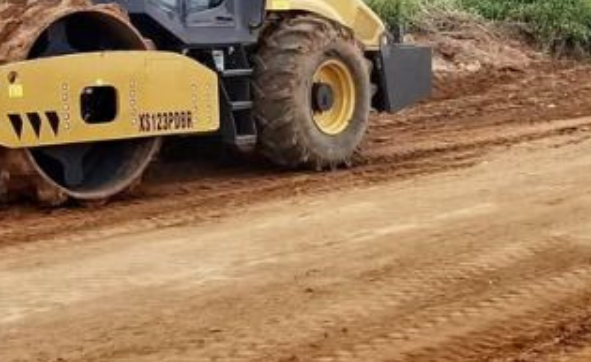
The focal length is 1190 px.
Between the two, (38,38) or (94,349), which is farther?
(38,38)

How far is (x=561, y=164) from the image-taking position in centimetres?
984

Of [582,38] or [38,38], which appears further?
[582,38]

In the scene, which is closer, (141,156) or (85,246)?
(85,246)

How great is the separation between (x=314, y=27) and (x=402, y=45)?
1864mm

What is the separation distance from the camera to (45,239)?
7.52m

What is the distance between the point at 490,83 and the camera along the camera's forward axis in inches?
695

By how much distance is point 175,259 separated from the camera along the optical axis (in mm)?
6697

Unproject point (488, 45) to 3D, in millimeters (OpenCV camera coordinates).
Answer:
(3216, -2252, 19641)

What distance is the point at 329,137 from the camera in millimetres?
10527

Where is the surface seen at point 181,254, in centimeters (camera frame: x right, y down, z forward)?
(-65, 42, 684)

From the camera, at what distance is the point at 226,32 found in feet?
32.0

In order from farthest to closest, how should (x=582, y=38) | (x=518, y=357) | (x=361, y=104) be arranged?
(x=582, y=38)
(x=361, y=104)
(x=518, y=357)

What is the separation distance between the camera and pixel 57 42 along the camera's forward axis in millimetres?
8633

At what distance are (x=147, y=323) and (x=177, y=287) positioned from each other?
62 cm

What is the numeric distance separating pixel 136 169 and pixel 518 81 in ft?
33.3

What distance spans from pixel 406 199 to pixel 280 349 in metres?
3.56

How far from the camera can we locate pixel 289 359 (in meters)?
4.99

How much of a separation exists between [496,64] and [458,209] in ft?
37.3

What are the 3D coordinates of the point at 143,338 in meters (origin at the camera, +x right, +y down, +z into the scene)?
(-0.66, 0.68, 5.24)

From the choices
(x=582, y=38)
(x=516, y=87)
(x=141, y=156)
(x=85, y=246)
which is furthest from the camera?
(x=582, y=38)

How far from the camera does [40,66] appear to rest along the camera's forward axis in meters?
8.05

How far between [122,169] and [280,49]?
1.90 metres
